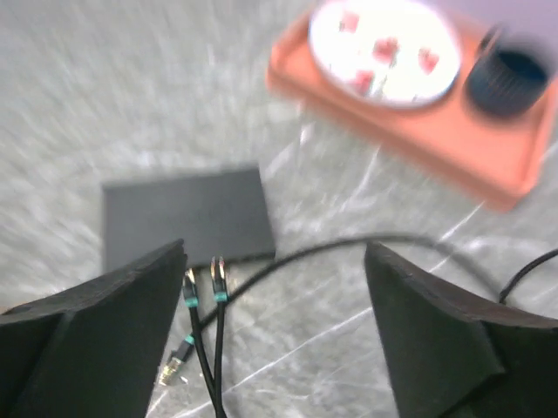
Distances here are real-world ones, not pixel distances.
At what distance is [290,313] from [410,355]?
244mm

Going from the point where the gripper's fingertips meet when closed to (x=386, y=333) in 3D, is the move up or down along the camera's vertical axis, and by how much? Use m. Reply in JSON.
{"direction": "down", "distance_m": 0.025}

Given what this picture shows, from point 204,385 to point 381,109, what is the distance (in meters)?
0.361

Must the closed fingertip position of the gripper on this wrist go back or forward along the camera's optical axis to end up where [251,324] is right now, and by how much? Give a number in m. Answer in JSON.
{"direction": "forward", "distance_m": 0.174}

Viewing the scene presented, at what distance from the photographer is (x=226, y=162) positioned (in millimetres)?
396

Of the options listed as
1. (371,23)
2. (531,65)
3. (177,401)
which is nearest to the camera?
(177,401)

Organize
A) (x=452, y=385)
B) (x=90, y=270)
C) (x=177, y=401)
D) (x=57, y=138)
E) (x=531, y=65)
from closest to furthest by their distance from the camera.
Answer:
(x=452, y=385) → (x=177, y=401) → (x=90, y=270) → (x=57, y=138) → (x=531, y=65)

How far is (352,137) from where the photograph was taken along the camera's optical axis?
429 mm

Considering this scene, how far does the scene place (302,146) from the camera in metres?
0.416

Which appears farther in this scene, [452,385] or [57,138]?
[57,138]

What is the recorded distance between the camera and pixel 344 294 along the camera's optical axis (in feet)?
1.127

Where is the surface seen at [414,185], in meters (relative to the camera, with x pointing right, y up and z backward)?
(0.153, 0.025, -0.407)

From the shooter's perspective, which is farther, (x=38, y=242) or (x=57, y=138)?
(x=57, y=138)

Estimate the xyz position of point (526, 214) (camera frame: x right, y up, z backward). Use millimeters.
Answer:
(287, -9, -404)

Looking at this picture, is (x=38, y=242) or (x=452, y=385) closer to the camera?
(x=452, y=385)

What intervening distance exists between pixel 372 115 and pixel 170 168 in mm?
241

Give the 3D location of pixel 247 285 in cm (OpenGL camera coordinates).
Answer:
(-3.7, -7.6, -33.5)

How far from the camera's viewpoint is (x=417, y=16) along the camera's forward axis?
0.492 meters

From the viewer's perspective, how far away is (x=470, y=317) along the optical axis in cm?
6.9

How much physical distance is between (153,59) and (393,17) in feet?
1.125

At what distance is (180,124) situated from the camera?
0.413m

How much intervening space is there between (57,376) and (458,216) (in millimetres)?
409

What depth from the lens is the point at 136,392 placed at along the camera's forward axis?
104mm

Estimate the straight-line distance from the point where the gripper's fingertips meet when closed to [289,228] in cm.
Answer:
21.9

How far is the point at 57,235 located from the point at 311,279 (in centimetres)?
25.9

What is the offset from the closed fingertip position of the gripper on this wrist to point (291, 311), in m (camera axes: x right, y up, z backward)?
(0.011, -0.082, -0.183)

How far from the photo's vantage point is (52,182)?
365 millimetres
